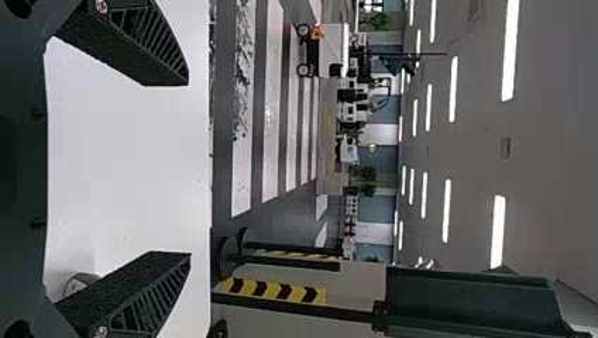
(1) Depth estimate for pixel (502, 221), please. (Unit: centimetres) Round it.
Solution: Roughly 362 centimetres.
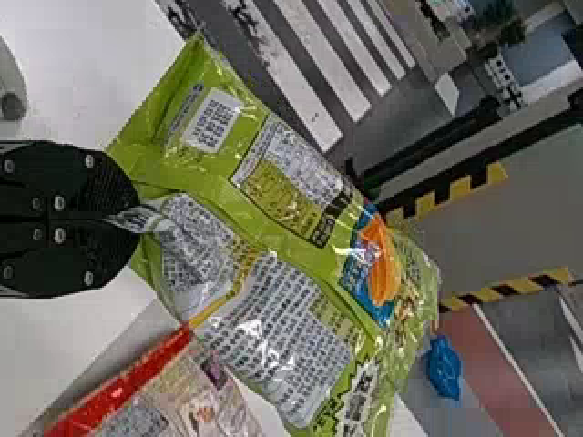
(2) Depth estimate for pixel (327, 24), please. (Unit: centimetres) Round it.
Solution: Roughly 349 centimetres.
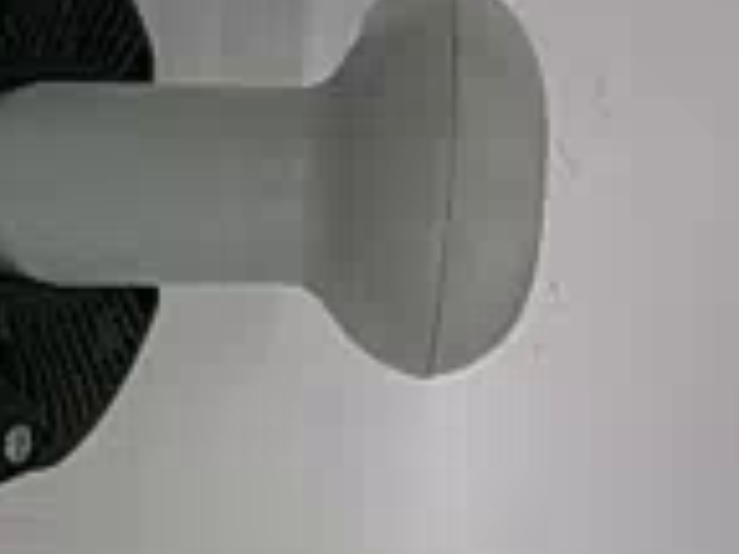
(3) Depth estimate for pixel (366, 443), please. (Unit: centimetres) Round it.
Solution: Roughly 30 centimetres.
